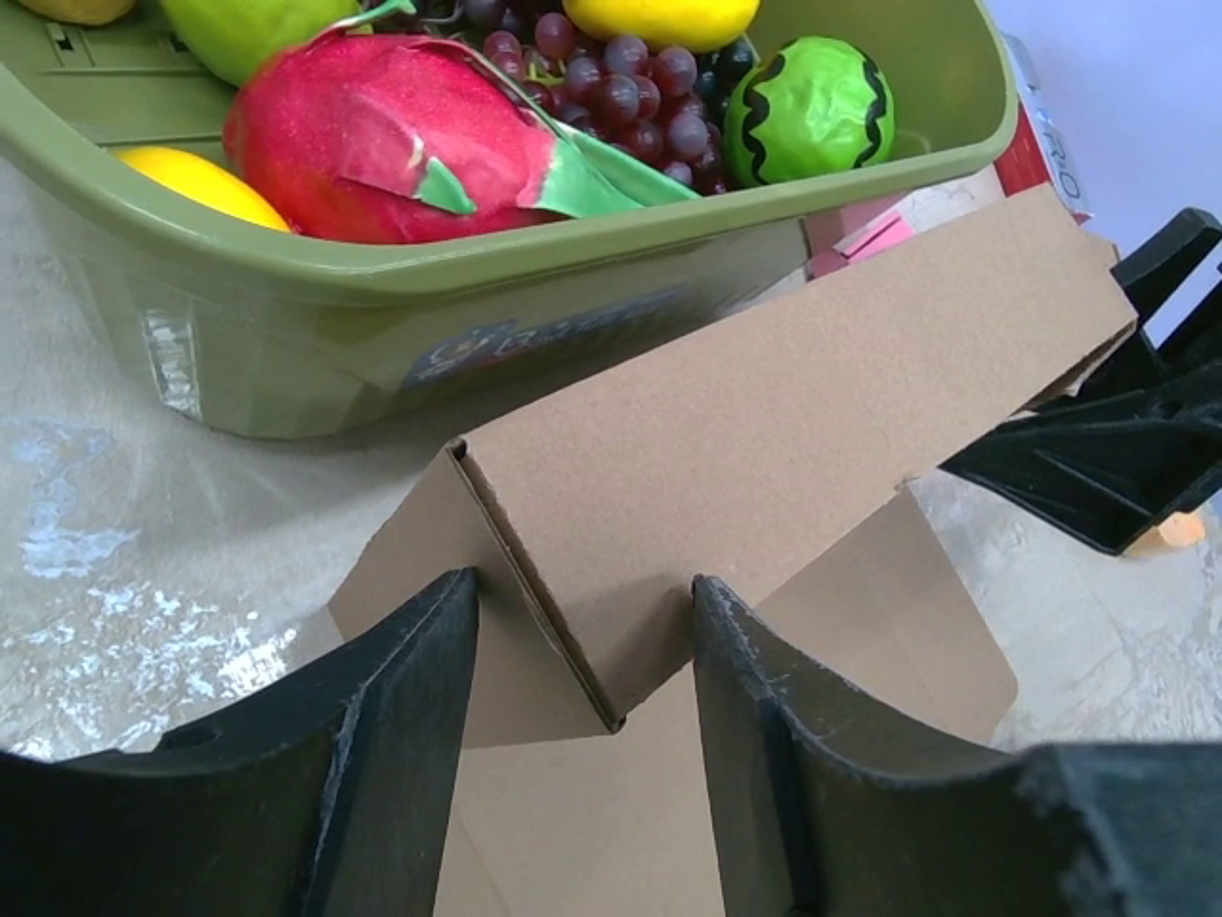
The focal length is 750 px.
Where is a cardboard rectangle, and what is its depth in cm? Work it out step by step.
Location: (728, 453)
Endpoints: (652, 351), (812, 558)
Span in the image = sqrt((812 - 652)**2 + (558 - 351)**2) = 262 px
Physical span ~ 5.8 cm
Depth = focal length * physical span / span in the image = 750 * 5.8 / 262 = 16.6 cm
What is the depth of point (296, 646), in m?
0.274
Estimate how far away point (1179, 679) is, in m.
0.536
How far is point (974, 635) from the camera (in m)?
0.448
